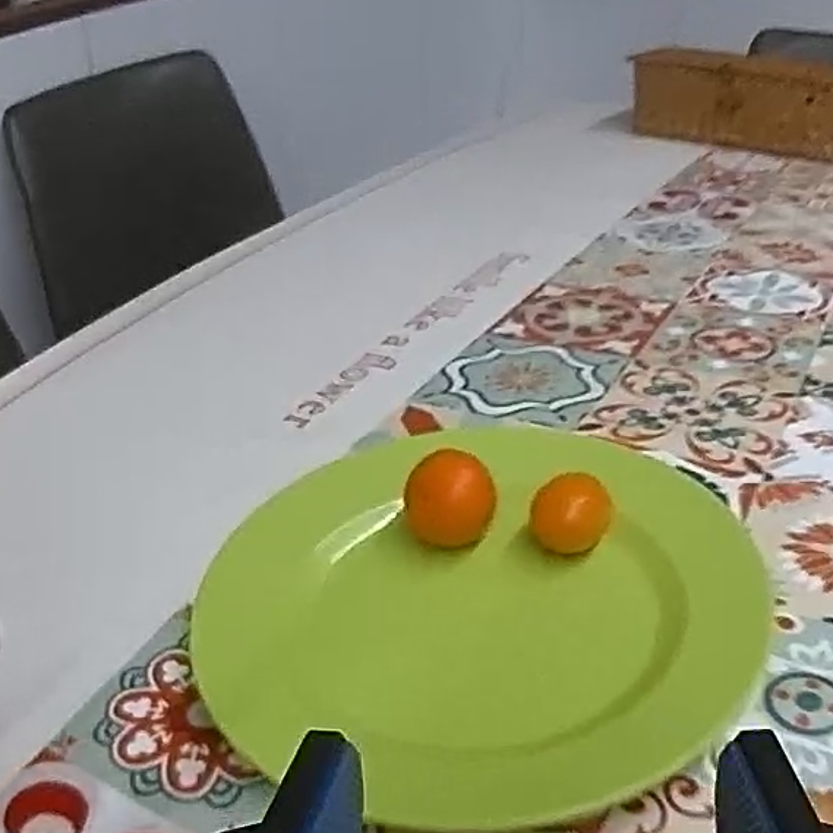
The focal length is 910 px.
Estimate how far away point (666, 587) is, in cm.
34.9
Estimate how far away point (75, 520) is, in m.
0.41
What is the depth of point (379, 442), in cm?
46.1
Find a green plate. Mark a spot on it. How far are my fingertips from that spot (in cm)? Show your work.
Where the fingertips would meet: pixel (546, 756), depth ≈ 12.9 cm
Green plate: pixel (469, 672), depth ≈ 32.3 cm
Ahead = object depth − fingertip depth = 32.3 − 12.9 = 19.4 cm
Right of the fingertips ≈ -2.7 cm
Down from the fingertips ≈ 2.3 cm
Straight-line distance = √(ahead² + right² + down²) = √(19.4² + (-2.7)² + 2.3²) = 19.7 cm
